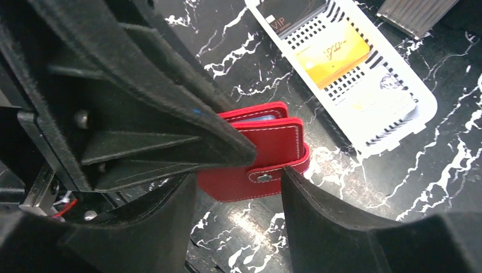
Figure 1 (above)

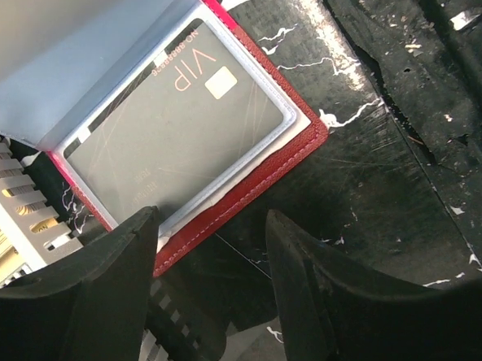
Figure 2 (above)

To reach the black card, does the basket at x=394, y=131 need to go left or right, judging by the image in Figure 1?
left
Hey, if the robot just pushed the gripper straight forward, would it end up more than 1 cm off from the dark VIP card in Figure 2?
yes
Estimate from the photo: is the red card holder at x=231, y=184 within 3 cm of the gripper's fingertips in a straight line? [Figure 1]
yes
